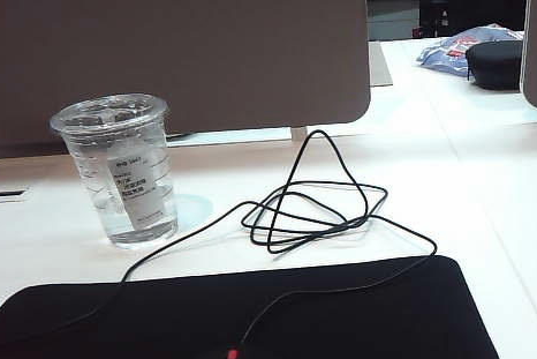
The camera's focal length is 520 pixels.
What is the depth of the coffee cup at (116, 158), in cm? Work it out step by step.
True size ~ 13.5 cm
Opposite edges: (104, 96), (133, 243)
Size in the image = sqrt((133 - 104)**2 + (243 - 96)**2) = 150 px
Depth = focal length * true size / size in the image = 520 * 13.5 / 150 = 46.8 cm
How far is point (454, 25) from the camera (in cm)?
307.4
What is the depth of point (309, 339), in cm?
35.0
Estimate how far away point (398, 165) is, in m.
0.62
